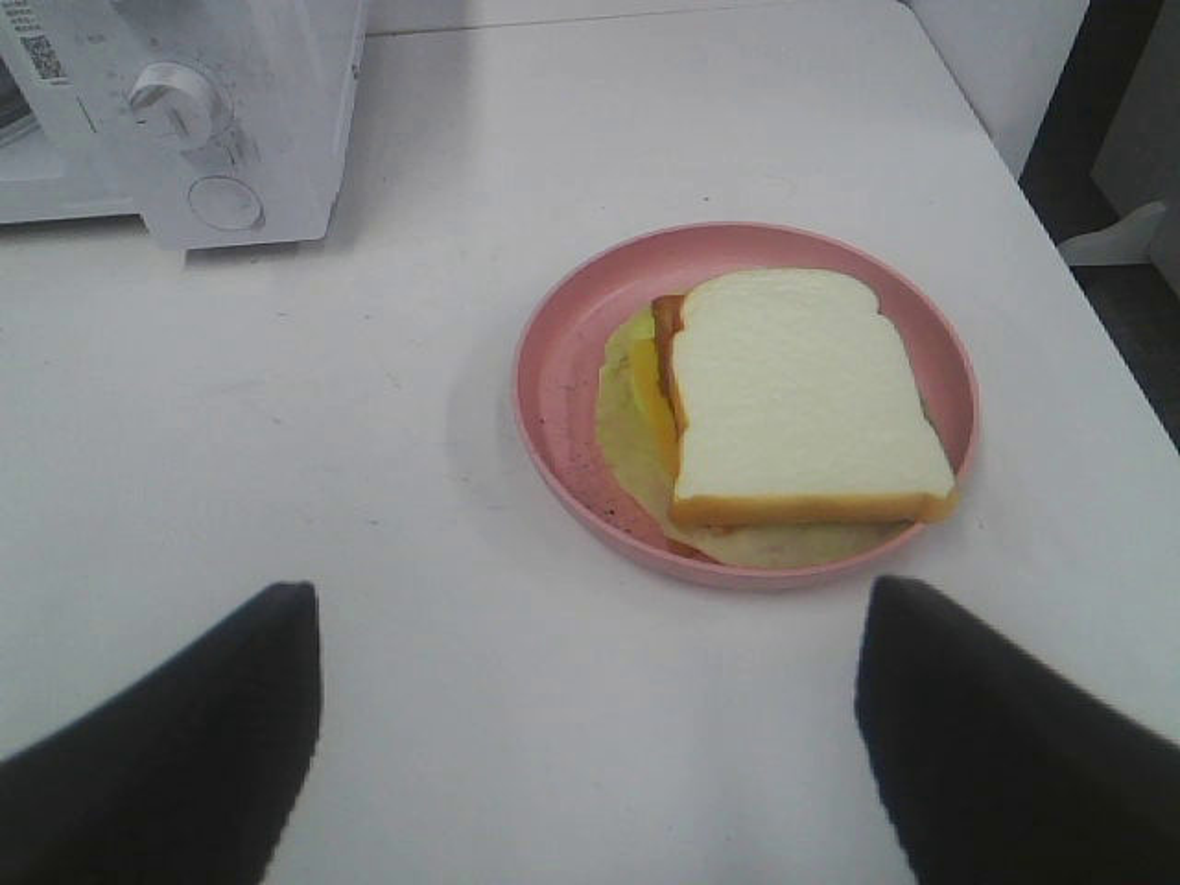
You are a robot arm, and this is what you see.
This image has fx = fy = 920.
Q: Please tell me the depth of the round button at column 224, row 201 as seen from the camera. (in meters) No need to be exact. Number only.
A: 0.49
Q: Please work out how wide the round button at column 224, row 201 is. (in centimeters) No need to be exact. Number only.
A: 4
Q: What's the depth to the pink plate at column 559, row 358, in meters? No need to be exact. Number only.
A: 0.46
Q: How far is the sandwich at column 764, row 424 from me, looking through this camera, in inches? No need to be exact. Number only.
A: 15
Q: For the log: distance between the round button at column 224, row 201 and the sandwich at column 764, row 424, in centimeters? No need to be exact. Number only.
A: 31
